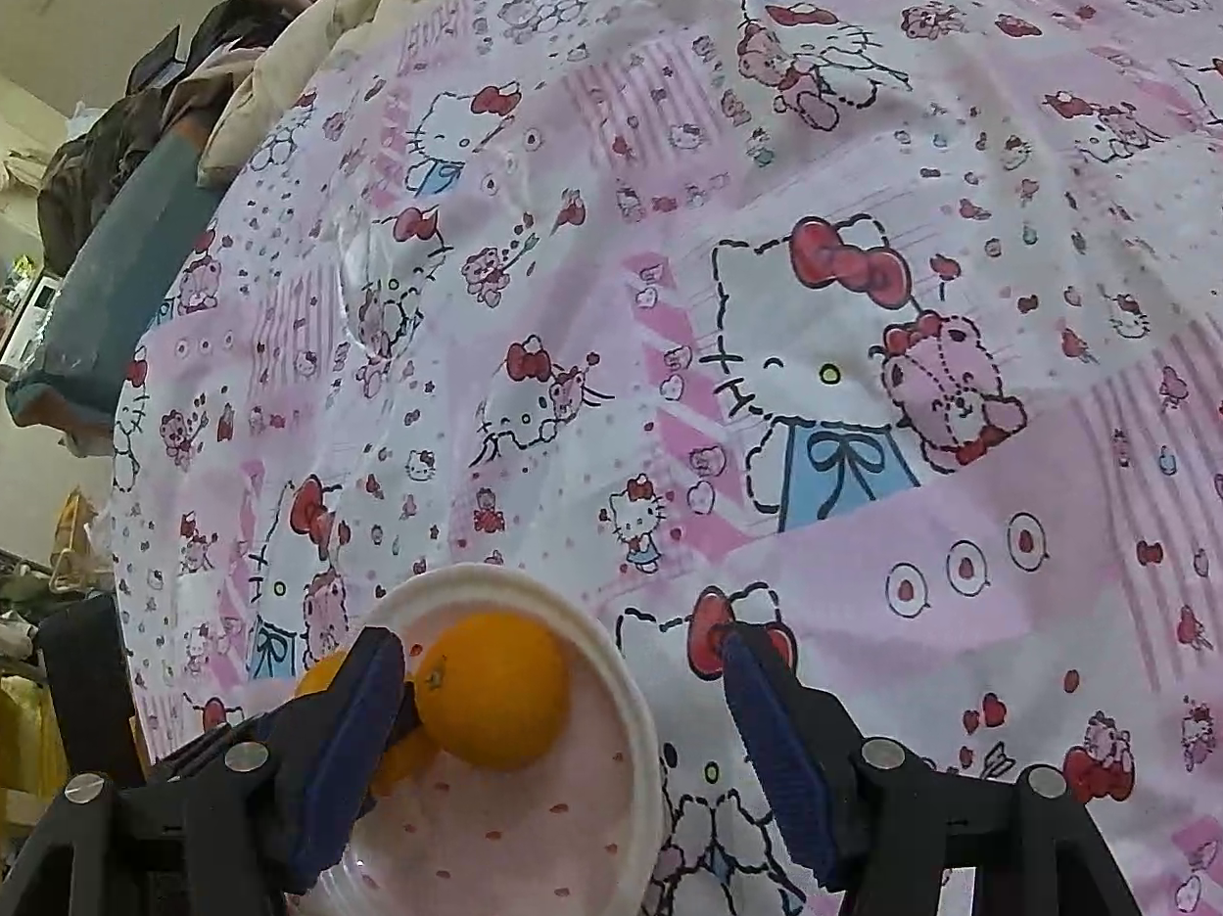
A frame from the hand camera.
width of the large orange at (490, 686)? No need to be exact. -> 2 in
